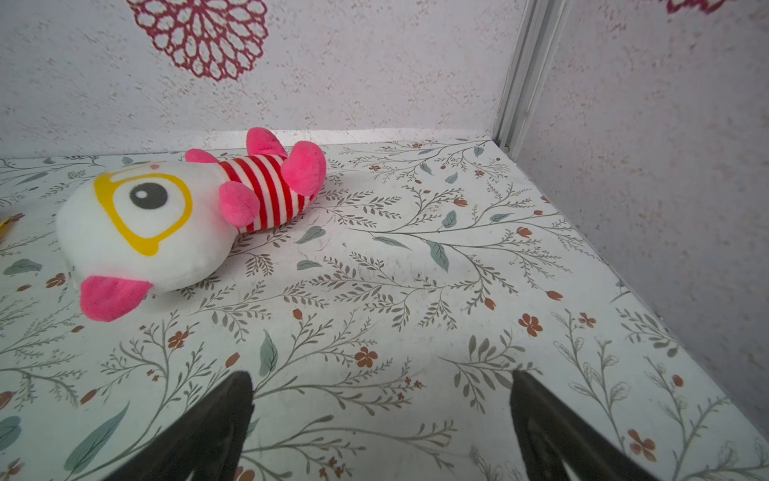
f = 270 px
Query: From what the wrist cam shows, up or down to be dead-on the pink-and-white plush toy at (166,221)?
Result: Up.
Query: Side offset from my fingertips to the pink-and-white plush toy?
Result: Left: 5.7 inches.
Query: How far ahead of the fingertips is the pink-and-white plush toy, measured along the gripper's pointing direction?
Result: About 4.2 inches.
